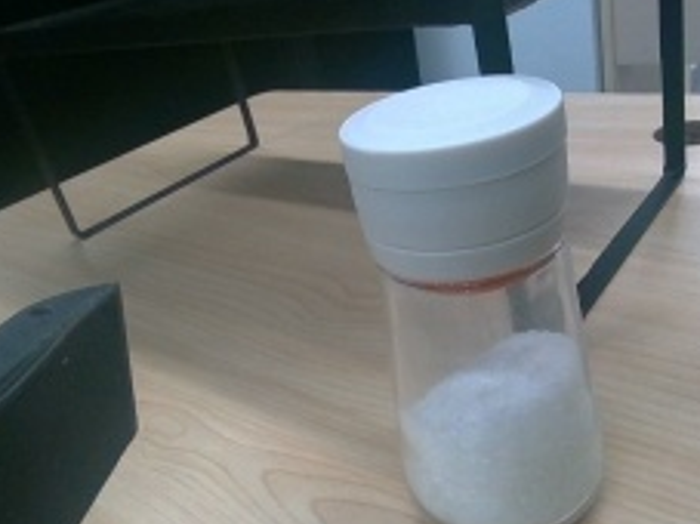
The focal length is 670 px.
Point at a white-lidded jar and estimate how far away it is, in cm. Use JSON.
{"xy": [454, 146], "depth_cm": 15.0}
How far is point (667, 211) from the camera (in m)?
0.385
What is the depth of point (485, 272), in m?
0.166
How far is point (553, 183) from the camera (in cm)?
16.1
